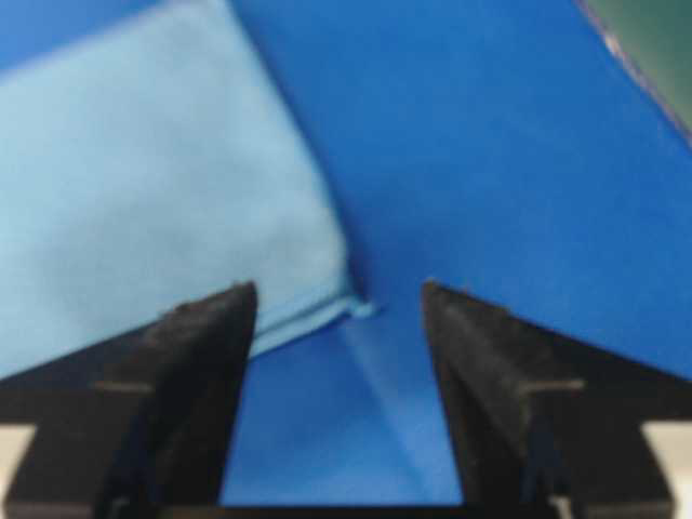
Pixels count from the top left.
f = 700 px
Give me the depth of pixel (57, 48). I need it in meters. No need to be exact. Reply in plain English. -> Seen from the camera, pixel (57, 48) lies at a depth of 0.31 m.
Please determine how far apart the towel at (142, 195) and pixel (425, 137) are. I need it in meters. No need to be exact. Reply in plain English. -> From the towel at (142, 195) to pixel (425, 137) it is 0.12 m.
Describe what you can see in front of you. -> A light blue cloth lies on a darker blue surface, taking up much of the left side of the view. Two dark gripper fingers reach in from the bottom, on either side of the cloth's near corner. A strip of green shows in the top right corner, beyond the edge of the blue surface.
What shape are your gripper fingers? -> They are angular and roughly wedge-shaped, narrowing towards their tips.
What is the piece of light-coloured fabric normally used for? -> A cloth like this is normally used for wiping or drying things.
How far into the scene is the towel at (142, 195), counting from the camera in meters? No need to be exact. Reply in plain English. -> The towel at (142, 195) is at a depth of 0.28 m.
